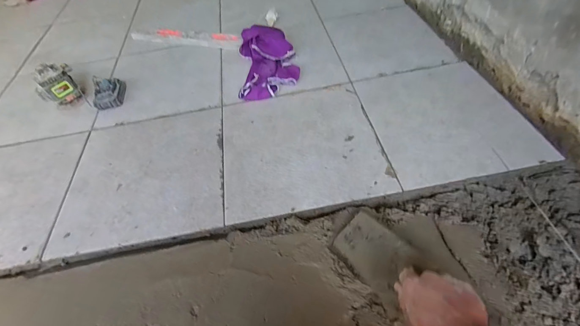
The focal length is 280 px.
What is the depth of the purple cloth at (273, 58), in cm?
92.0
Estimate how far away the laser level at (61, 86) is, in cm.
89.8
